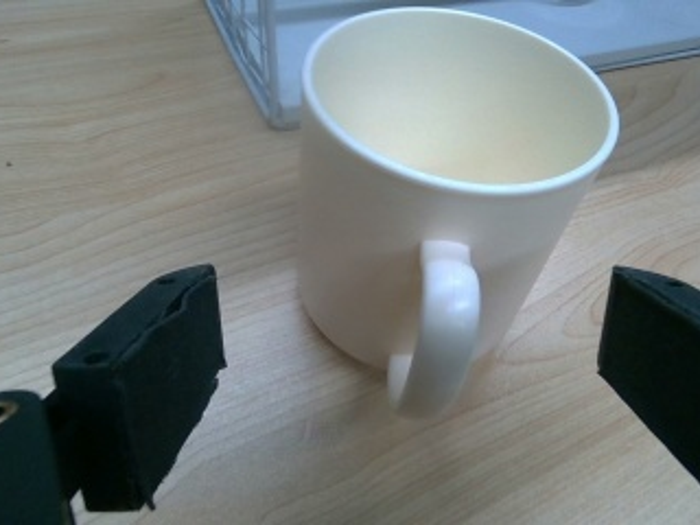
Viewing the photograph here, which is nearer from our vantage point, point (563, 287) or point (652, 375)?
point (652, 375)

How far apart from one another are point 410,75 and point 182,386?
0.407ft

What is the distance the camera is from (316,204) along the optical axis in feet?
0.424

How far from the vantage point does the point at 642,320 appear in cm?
8.2

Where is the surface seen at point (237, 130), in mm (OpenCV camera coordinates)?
(-57, -68, 245)

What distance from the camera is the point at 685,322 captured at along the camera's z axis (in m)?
0.072

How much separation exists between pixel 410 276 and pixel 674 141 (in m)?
0.242

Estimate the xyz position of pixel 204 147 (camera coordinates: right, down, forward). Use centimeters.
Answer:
(-7.1, -5.6, 23.5)

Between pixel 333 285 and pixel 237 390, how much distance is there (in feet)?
0.172

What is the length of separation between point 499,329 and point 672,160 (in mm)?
188

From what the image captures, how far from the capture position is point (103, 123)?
9.44 inches

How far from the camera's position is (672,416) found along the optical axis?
0.246 ft

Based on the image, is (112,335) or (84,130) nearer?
(112,335)

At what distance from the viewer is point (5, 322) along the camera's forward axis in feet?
0.558

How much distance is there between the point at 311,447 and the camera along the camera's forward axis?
0.497 feet

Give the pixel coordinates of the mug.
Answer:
(447, 173)

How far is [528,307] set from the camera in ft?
0.627

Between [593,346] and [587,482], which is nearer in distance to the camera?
[587,482]
